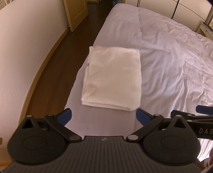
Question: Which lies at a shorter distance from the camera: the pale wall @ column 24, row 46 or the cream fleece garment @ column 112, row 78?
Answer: cream fleece garment

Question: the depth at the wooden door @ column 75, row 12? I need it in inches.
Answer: 54

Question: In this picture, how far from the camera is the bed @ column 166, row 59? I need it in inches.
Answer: 20

